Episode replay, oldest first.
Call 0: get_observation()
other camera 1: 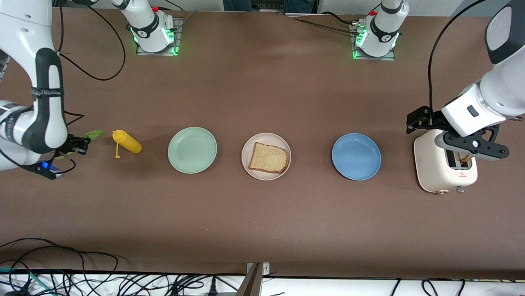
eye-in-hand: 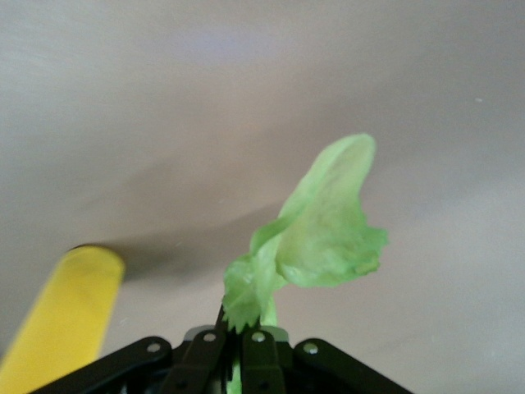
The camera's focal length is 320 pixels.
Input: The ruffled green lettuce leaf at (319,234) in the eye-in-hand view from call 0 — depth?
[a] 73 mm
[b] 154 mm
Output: [b]
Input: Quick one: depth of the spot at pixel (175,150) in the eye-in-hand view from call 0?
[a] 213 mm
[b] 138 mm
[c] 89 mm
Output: [a]
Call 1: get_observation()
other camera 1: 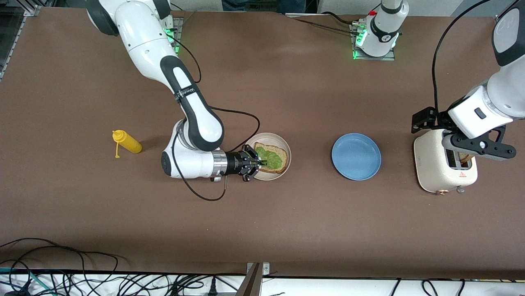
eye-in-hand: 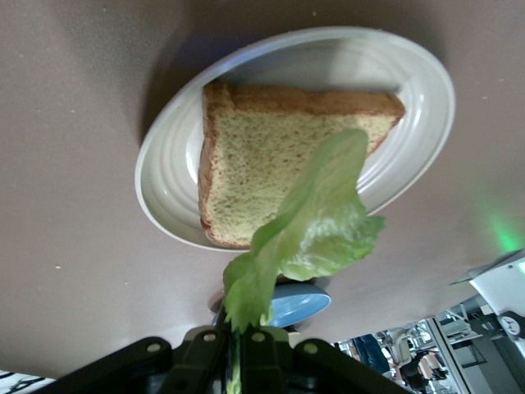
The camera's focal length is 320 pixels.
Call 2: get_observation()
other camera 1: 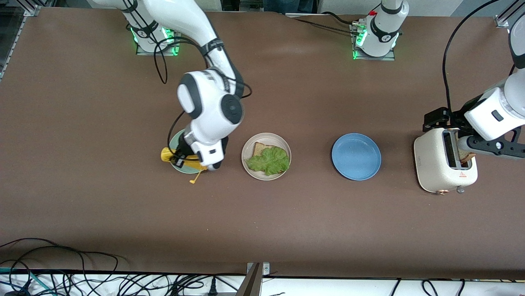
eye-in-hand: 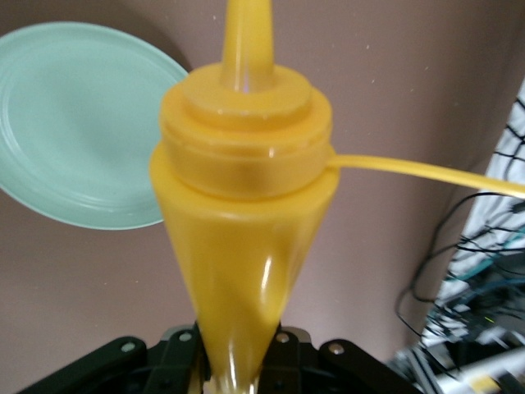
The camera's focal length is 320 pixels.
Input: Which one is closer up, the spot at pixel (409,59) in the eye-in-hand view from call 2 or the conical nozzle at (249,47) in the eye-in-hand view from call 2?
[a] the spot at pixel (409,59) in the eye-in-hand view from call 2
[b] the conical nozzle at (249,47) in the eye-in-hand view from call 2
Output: [b]
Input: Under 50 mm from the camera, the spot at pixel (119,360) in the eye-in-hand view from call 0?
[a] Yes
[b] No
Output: [b]
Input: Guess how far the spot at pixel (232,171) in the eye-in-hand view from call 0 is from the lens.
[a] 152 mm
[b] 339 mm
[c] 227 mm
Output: [c]
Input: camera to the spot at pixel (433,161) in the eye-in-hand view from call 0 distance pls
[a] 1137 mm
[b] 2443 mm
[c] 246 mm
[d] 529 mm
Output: [c]
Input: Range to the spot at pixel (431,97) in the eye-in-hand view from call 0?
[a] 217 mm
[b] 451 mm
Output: [a]
